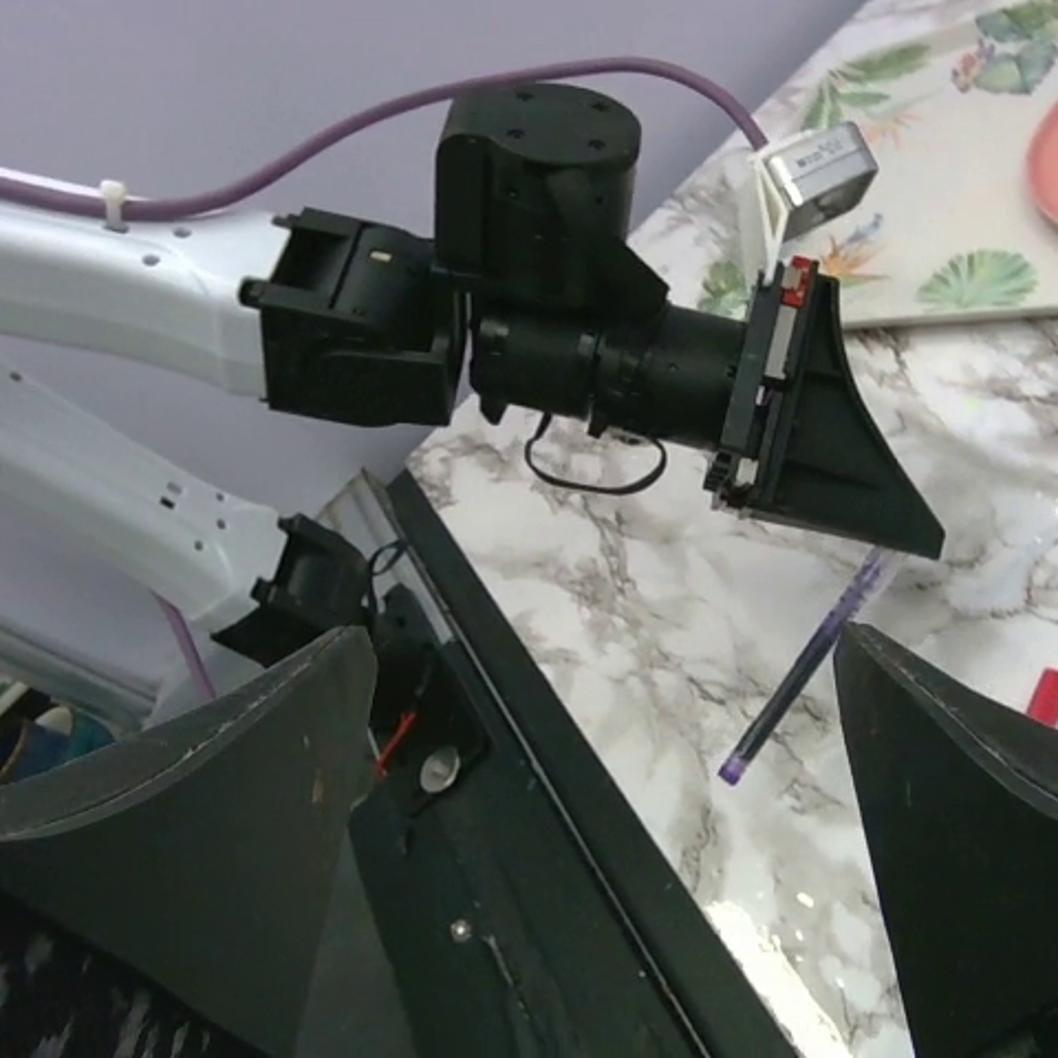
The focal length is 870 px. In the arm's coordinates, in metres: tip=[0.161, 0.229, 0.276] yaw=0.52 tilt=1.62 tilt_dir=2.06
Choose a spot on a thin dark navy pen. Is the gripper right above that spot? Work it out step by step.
Thin dark navy pen: pixel (768, 721)
Where the gripper would land: (995, 1004)
Error right in the picture ~ -0.051 m
Error up in the picture ~ 0.105 m
Picture right, in the arm's axes = (cos(yaw), sin(yaw)) = (cos(0.52), sin(0.52)) = (0.868, 0.497)
Picture up, in the arm's axes = (-sin(yaw), cos(yaw)) = (-0.497, 0.868)
Move = error right * picture right + error up * picture up = -0.051 * (0.868, 0.497) + 0.105 * (-0.497, 0.868) = (-0.096, 0.066) m
New position = tip + move = (0.161, 0.229) + (-0.096, 0.066) = (0.065, 0.295) m
Distance to move = sqrt((-0.096)**2 + 0.066**2) = 0.116 m
Lined up (within 0.02 m)? 0.116 >= 0.02, so no
